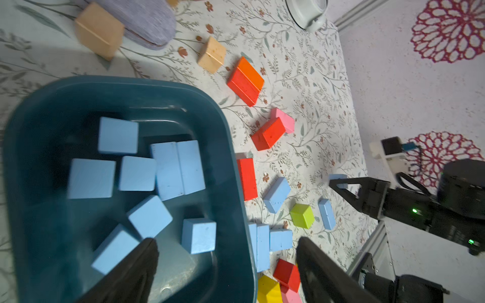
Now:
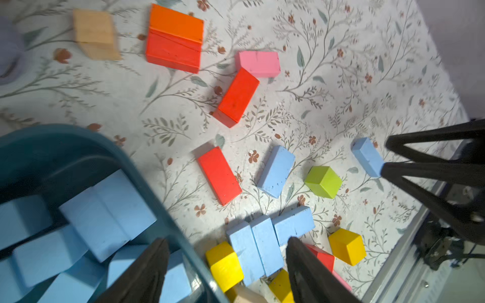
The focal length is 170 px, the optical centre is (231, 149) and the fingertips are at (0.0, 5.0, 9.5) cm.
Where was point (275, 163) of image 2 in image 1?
[279, 188]
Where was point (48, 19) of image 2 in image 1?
[183, 28]
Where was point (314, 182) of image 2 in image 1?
[298, 212]
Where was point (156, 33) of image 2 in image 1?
[240, 72]
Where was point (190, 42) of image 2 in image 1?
[254, 88]
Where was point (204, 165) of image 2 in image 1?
[242, 166]
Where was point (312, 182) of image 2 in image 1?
[297, 213]
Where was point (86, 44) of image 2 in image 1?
[207, 56]
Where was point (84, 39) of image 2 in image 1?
[210, 53]
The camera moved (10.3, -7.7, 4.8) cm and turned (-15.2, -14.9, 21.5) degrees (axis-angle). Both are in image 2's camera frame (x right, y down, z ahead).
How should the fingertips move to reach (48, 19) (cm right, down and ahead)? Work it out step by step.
Same point in image 1: (183, 28)
Lens distortion: small
Corrected for the turn = (183, 28) rotated by (15.2, 14.9, -21.5) degrees = (166, -17)
Disparity in x = 166 − 48 = 118 px
Pixels from centre = 166 − 231 = -65 px
Depth = (focal length × move right − pixels from centre × move ahead) / disparity = (170 × 10.3 − (-65) × 4.8) / 118 = (1751 − (-312)) / 118 = 2063 / 118 = 17.5 cm
Right of the camera ≈ -18.9 cm
Down from the camera ≈ -12.7 cm
From the fingertips = (right, down, depth) − fingertips = (-18.9, -12.7, 17.5) − (0.0, 5.0, 9.5) = (-18.9, -17.7, 8.0) cm
Would closing now pinch that exact spot? no
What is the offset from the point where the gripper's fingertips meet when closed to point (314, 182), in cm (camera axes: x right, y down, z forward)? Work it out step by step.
Same point in image 1: (298, 212)
Lens distortion: small
Corrected for the turn = (298, 212) rotated by (15.2, 14.9, -21.5) degrees = (364, 131)
Disparity in y = 131 − 182 = -51 px
Pixels from centre = 131 − 149 = -18 px
Depth = (focal length × move down − pixels from centre × move ahead) / disparity = (170 × (-7.7) − (-18) × 4.8) / (-51) = (-1309 − (-86.4)) / (-51) = -1222.6 / (-51) = 24.0 cm
Right of the camera ≈ 11.7 cm
Down from the camera ≈ 4.3 cm
From the fingertips = (right, down, depth) − fingertips = (11.7, 4.3, 24.0) − (0.0, 5.0, 9.5) = (11.7, -0.7, 14.5) cm
Would closing now pinch that exact spot? no
